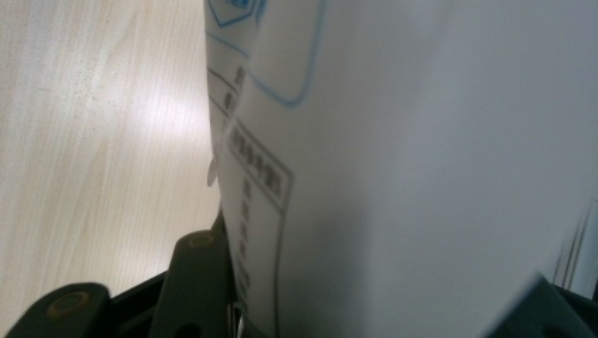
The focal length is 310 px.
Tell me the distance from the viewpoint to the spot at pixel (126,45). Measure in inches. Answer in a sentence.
From where the picture was taken, the spot at pixel (126,45) is about 7.2 inches away.
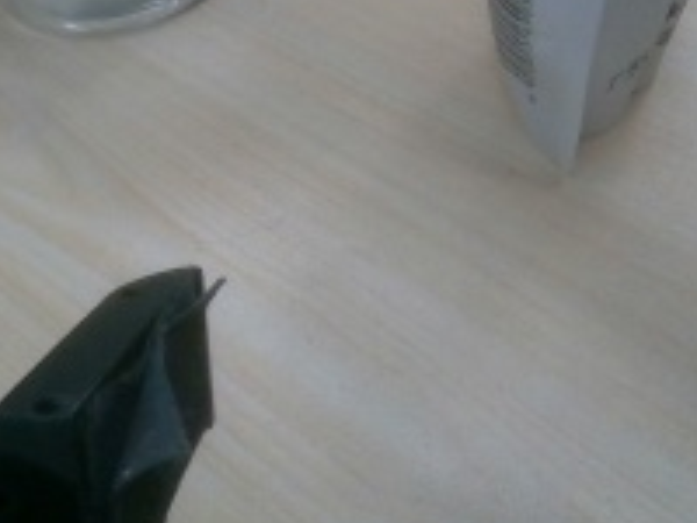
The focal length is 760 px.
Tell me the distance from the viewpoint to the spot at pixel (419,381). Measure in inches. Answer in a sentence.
From where the picture was taken, the spot at pixel (419,381) is about 6.0 inches away.
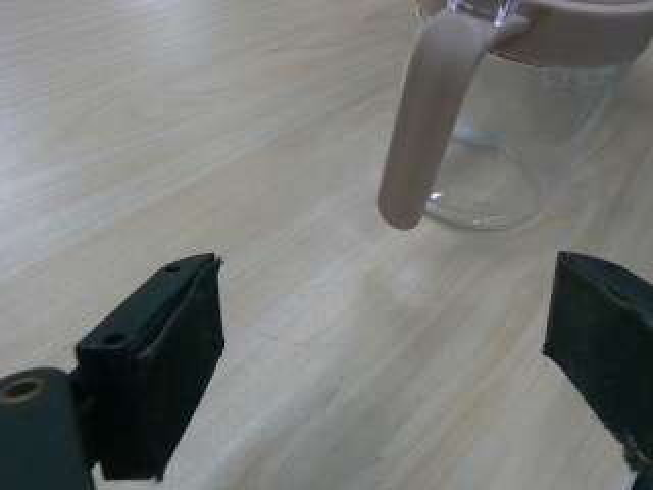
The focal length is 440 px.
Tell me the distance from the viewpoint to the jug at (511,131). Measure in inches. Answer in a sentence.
From where the picture was taken, the jug at (511,131) is about 5.9 inches away.
